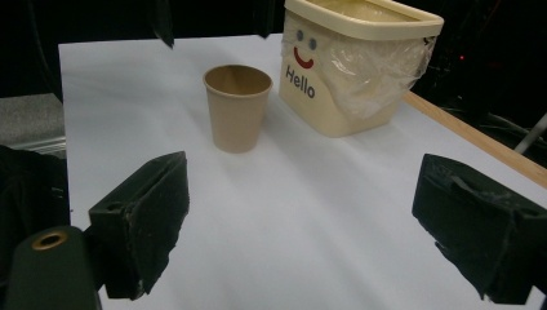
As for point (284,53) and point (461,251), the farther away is point (284,53).
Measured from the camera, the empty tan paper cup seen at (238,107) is 28.4 cm away.
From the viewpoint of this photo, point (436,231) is 8.1 cm away.
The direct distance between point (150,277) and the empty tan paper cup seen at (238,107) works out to 22.7 cm.
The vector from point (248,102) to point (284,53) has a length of 15.4 cm.
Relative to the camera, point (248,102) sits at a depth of 28.2 cm.
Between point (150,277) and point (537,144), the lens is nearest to point (150,277).
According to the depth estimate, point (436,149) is 38.7 cm from the camera.
